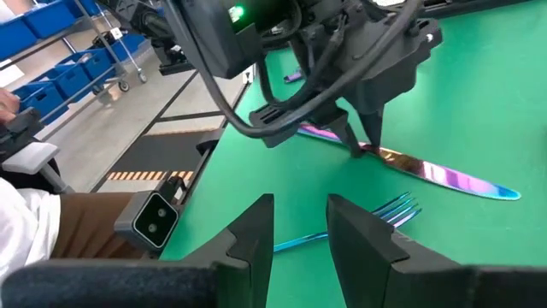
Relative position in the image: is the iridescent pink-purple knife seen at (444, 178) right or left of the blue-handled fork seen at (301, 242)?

Right

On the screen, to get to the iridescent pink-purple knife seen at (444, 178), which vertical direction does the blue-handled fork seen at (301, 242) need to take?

Up

